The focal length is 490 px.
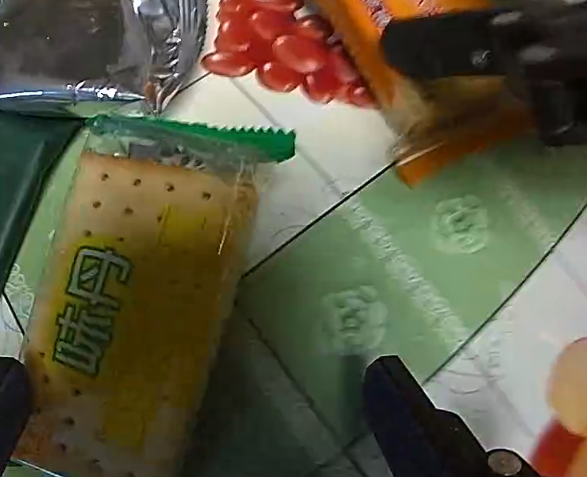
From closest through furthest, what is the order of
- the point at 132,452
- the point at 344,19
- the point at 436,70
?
the point at 132,452 < the point at 436,70 < the point at 344,19

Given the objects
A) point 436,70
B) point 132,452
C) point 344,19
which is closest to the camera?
point 132,452

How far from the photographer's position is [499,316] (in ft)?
0.461

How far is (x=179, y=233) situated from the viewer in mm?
115

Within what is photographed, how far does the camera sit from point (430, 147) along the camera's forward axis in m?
0.155

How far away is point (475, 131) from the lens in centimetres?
15.6

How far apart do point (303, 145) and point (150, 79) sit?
0.053 metres

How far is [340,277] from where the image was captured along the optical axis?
0.143m

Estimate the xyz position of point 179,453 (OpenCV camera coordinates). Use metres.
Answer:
(-0.026, 0.053, 0.109)

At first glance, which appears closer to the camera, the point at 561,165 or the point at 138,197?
the point at 138,197

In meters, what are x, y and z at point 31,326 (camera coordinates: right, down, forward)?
(-0.065, 0.023, 0.108)

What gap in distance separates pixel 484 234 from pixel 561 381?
0.054m

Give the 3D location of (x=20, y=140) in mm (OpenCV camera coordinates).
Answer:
(-87, -32, 138)

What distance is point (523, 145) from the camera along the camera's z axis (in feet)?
0.536

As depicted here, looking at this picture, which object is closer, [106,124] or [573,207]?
[106,124]

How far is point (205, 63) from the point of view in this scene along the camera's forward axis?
169mm

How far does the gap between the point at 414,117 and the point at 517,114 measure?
4.5 cm

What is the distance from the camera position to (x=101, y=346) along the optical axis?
10.8cm

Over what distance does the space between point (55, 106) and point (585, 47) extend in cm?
13.8

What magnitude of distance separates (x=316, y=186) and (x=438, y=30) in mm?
61

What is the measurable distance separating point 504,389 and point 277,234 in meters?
0.084

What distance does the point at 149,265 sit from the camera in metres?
0.113

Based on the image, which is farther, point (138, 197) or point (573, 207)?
point (573, 207)
